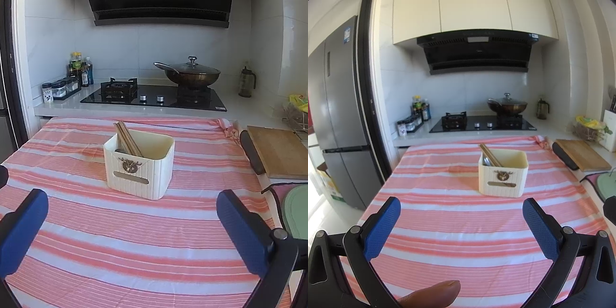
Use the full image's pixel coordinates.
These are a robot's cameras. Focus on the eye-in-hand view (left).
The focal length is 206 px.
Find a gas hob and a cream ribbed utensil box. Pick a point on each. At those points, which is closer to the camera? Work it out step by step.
Gas hob: at (155, 97), depth ≈ 109.7 cm
Cream ribbed utensil box: at (140, 169), depth ≈ 46.8 cm
Depths: 46.8 < 109.7
Closer to the camera: cream ribbed utensil box
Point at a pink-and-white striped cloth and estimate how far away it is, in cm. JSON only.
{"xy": [121, 246], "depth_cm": 37.1}
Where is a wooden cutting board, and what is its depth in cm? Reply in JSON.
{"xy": [284, 152], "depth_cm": 51.6}
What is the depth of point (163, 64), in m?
0.847
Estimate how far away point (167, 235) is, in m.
0.393
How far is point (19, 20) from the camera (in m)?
0.796
